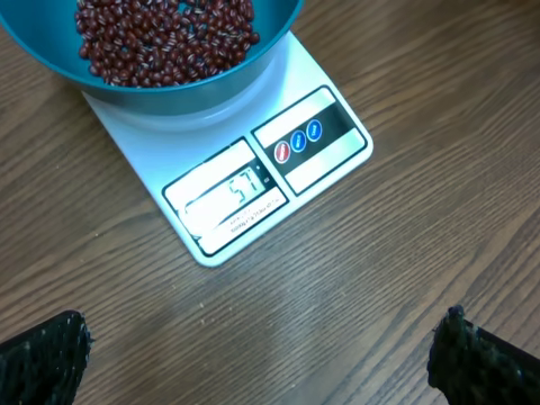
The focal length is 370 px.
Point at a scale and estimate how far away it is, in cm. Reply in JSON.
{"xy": [234, 162], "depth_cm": 25.0}
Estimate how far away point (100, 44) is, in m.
0.230
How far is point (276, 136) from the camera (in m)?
0.256
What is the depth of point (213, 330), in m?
0.243
